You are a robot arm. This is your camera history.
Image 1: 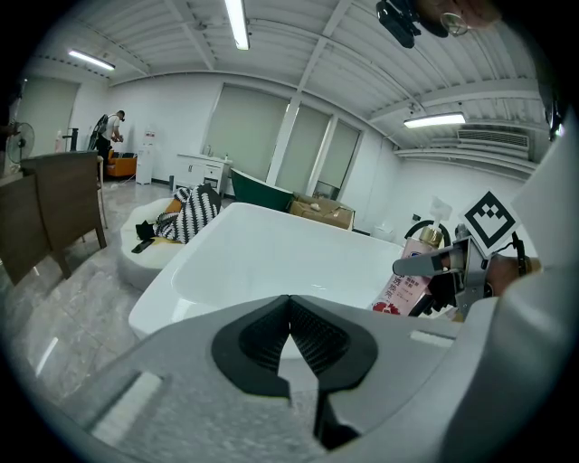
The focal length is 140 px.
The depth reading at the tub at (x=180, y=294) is 19 cm.
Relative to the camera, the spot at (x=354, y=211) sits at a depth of 191 cm.
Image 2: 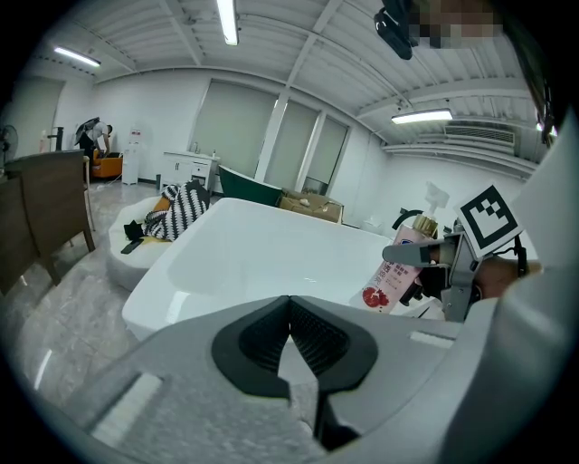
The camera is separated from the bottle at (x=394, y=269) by 18 cm.
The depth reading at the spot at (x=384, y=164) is 330 cm.
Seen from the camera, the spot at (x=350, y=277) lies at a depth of 107 cm.
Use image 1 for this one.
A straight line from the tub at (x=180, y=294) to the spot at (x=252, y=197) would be 230 cm long.
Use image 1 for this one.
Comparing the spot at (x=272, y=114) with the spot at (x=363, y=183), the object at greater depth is the spot at (x=363, y=183).
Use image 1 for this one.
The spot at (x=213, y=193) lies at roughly 91 cm from the camera.
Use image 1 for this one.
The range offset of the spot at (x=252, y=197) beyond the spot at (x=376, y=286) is 129 cm.
